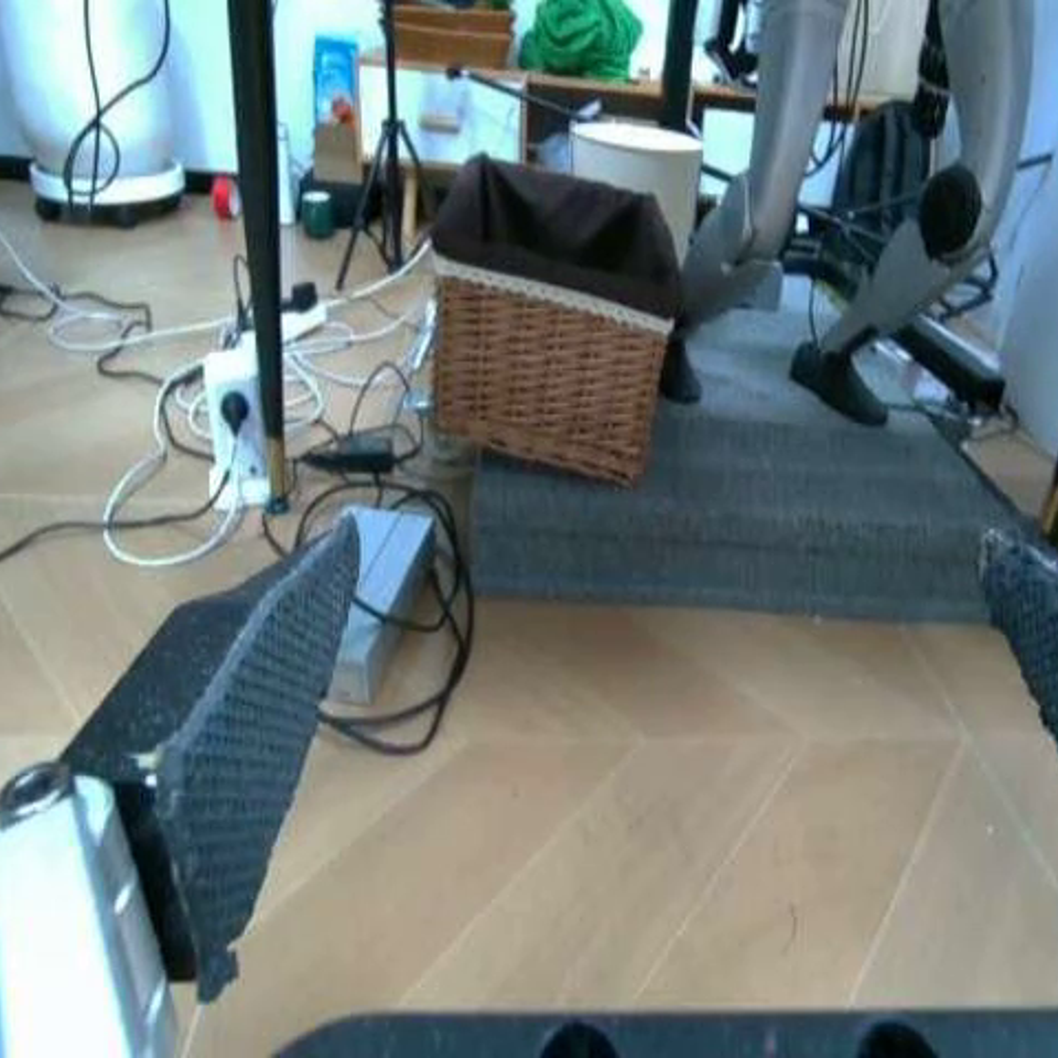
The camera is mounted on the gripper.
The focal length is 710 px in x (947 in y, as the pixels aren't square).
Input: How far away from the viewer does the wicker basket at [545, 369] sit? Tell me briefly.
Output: Close to 92.7cm.
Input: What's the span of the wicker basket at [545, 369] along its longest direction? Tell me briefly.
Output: Best guess, 28.0cm.
